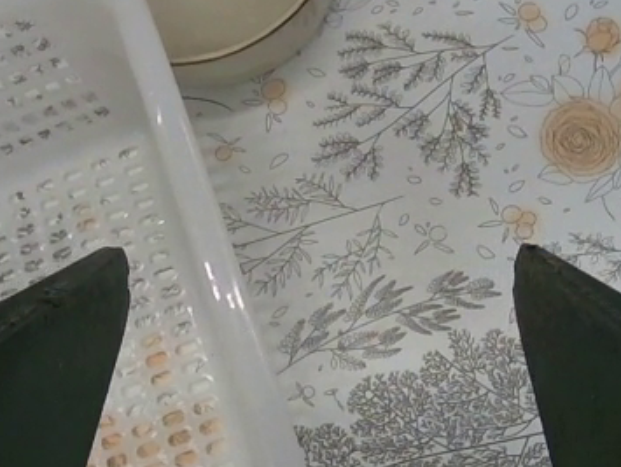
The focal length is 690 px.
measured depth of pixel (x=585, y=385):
4.3 inches
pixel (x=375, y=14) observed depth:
14.0 inches
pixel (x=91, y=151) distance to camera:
14.1 inches
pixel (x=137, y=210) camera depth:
13.8 inches
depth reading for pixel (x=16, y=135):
13.4 inches
